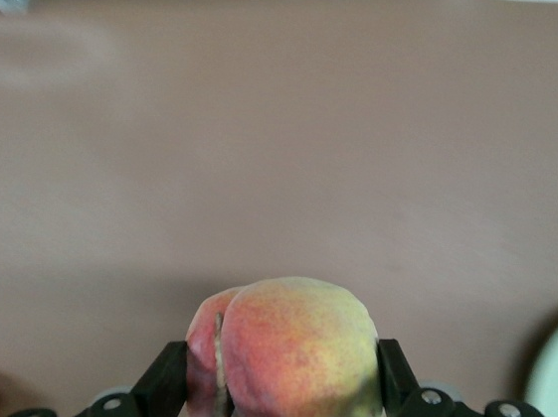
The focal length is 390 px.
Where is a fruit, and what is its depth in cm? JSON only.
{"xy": [298, 340], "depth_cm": 12.3}
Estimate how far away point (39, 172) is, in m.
0.37
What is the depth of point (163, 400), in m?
0.13
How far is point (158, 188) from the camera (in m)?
0.37
